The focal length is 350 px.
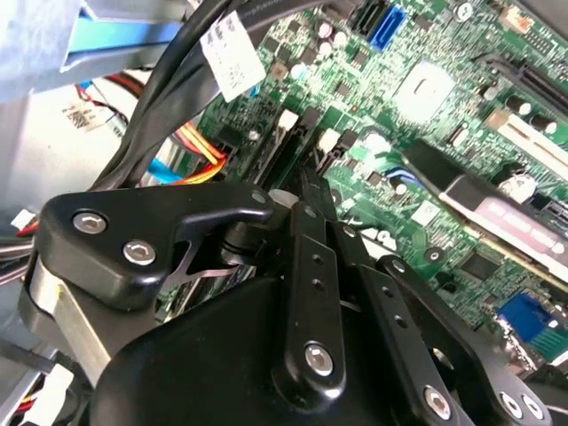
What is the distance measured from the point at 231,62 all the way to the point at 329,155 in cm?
8.5

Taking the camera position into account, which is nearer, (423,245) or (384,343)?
(384,343)

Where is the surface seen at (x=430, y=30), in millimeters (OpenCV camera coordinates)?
(66, -80, 154)

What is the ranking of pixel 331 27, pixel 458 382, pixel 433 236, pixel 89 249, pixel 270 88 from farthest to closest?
pixel 433 236 > pixel 270 88 > pixel 331 27 > pixel 458 382 > pixel 89 249

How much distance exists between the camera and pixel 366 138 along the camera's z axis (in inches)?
6.95

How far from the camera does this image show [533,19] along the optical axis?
152 millimetres

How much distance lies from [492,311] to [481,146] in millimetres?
120

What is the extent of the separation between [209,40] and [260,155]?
76 mm

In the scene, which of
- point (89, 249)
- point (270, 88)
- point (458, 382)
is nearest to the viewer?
point (89, 249)

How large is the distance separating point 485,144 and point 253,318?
0.162 metres

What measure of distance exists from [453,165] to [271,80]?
89 mm

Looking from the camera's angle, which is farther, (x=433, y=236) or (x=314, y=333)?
(x=433, y=236)

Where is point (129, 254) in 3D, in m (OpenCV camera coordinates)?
(-0.031, 0.009, 0.072)

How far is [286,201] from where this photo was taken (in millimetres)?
133

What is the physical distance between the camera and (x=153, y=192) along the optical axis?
9.3 centimetres

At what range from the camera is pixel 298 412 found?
60 millimetres

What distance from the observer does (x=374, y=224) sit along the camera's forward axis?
0.201 m

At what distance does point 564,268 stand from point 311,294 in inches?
4.29

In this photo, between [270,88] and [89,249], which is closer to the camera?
[89,249]

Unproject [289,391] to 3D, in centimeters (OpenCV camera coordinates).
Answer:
(0.1, 3.2, 6.1)

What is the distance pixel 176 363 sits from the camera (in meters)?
0.059

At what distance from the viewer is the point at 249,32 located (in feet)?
0.310

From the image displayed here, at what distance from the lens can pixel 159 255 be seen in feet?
0.247
